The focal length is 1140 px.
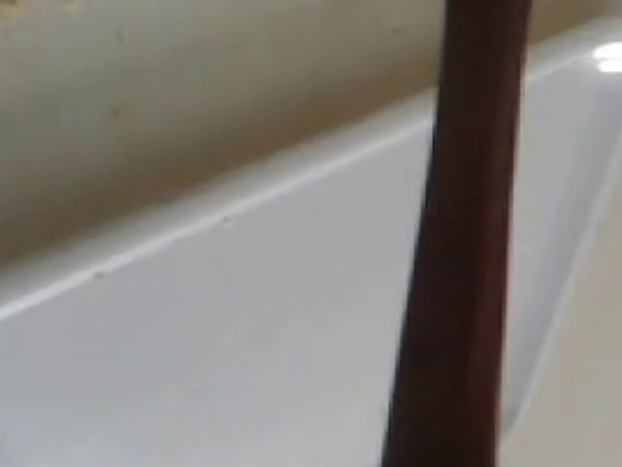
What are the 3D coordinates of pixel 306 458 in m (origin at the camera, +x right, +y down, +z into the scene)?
(-0.001, 0.063, 0.320)

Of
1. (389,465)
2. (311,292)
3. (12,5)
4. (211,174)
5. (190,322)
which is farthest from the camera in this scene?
(311,292)

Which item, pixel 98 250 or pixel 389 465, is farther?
pixel 98 250

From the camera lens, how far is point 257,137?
8.61 inches

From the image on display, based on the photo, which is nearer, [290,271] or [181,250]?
[181,250]

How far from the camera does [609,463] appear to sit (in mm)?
561

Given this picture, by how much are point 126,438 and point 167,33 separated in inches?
4.00

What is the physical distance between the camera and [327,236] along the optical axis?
25.6cm

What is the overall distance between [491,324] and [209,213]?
115 mm

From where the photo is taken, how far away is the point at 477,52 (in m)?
0.10

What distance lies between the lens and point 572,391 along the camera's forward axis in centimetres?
44.6

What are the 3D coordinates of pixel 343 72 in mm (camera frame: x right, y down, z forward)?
(6, -31, 225)

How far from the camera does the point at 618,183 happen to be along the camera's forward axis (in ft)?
1.14

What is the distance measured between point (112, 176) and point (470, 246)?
0.11 metres

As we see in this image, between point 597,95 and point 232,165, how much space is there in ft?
0.40

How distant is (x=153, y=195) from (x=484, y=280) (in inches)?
4.60

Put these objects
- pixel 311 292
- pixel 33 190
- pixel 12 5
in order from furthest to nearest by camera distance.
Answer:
pixel 311 292
pixel 33 190
pixel 12 5

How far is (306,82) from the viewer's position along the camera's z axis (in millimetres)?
219

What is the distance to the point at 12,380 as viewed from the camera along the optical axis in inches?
8.57

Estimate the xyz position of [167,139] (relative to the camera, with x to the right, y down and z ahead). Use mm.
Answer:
(-25, -16, 204)

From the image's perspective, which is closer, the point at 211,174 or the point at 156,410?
the point at 211,174

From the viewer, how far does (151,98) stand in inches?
7.72

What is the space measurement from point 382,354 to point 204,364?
7.0cm
